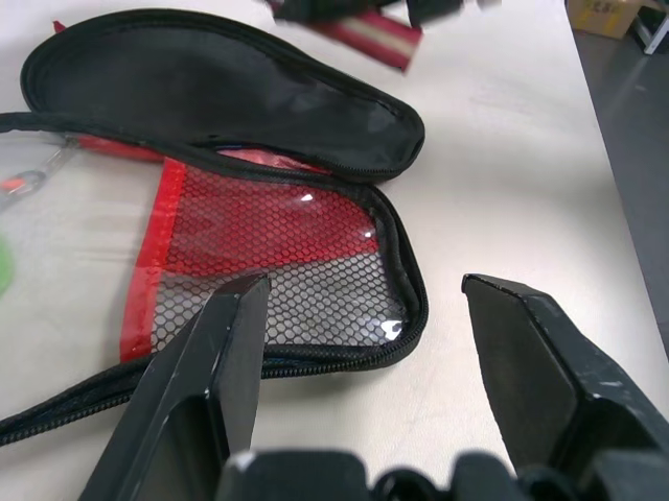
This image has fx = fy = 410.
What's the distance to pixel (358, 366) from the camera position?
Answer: 5.7 in.
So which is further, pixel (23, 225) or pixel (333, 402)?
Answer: The farther one is pixel (23, 225).
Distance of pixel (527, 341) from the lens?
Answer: That's 2.9 in.
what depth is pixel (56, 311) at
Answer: 6.6 in or so.
